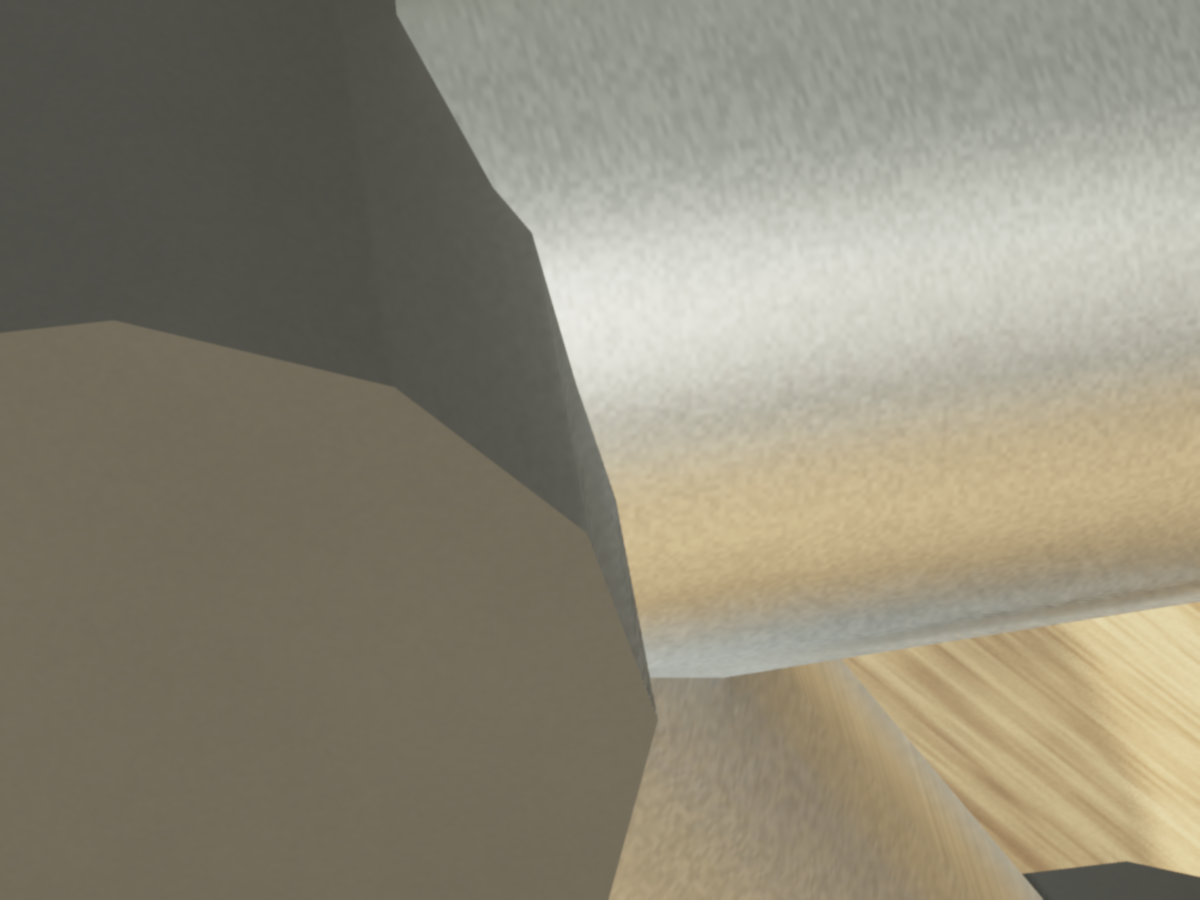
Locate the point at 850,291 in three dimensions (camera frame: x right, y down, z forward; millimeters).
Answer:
(21, -13, 416)

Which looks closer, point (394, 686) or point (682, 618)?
point (394, 686)

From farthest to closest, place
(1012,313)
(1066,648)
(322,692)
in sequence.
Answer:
(1066,648) > (1012,313) > (322,692)

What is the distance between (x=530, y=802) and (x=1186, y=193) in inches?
3.16

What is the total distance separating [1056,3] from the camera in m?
0.427

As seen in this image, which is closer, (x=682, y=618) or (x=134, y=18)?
(x=134, y=18)

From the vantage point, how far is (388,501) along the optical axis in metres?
0.375

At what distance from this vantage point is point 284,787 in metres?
0.395

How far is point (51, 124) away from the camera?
37.7cm

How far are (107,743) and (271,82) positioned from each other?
54mm

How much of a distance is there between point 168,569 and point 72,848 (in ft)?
0.104

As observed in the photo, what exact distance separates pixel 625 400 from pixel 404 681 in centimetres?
3.6

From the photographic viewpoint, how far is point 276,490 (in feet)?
1.225

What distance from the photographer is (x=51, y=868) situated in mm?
398

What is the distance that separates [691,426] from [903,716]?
462 mm

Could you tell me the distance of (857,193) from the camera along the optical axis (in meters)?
0.416

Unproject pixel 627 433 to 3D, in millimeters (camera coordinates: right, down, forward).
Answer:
(2, -1, 412)

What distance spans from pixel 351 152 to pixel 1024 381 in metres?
0.069

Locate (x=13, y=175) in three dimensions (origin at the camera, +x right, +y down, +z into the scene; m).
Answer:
(-0.045, -0.021, 0.372)

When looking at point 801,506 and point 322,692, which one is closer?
point 322,692

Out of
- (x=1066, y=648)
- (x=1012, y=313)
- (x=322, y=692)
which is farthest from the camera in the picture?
(x=1066, y=648)

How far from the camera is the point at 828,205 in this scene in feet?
1.362

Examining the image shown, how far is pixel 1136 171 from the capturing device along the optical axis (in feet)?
1.391
